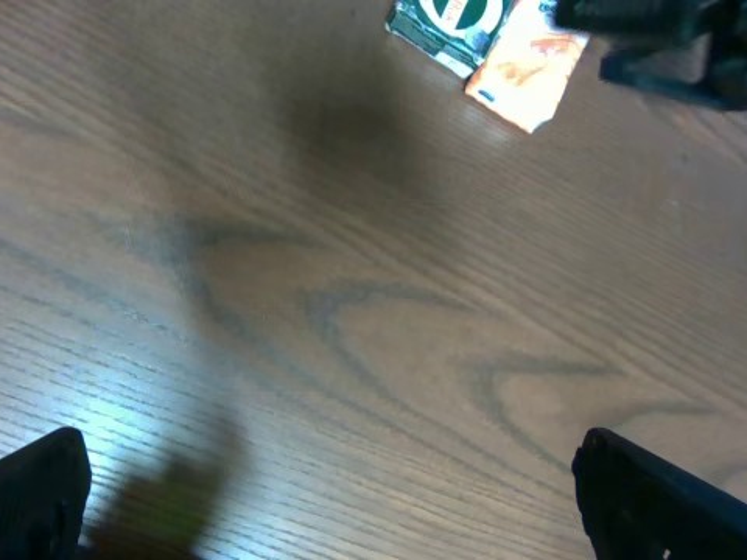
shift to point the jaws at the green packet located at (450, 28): right 72 millimetres and up 76 millimetres
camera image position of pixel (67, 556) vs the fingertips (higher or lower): lower
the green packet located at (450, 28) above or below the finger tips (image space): above
